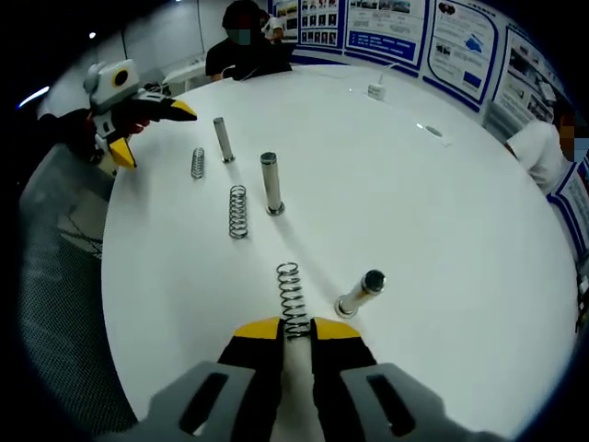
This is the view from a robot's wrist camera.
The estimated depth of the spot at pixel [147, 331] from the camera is 10.7 centimetres.
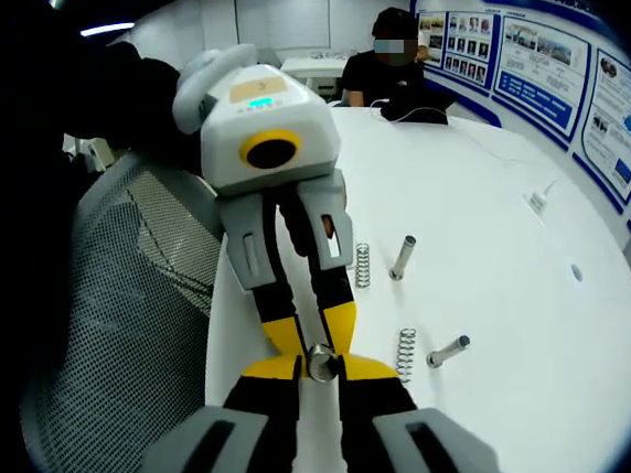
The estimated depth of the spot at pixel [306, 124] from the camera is 8.9 centimetres.
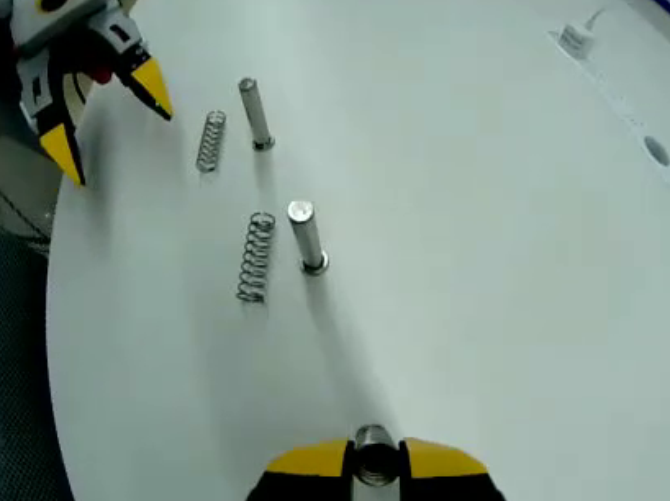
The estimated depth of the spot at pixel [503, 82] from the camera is 26.9 centimetres.
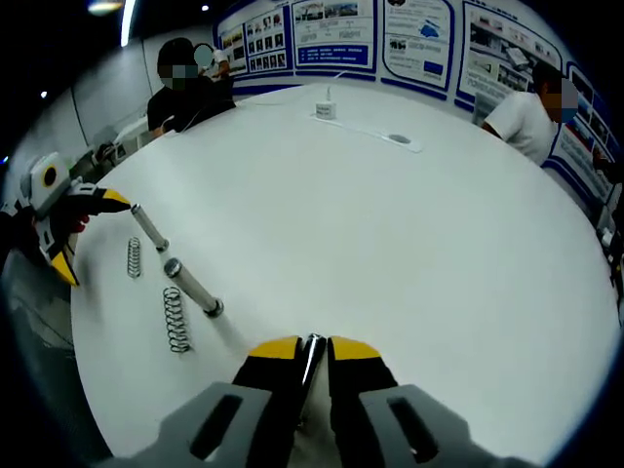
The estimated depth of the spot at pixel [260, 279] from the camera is 15.1 centimetres.
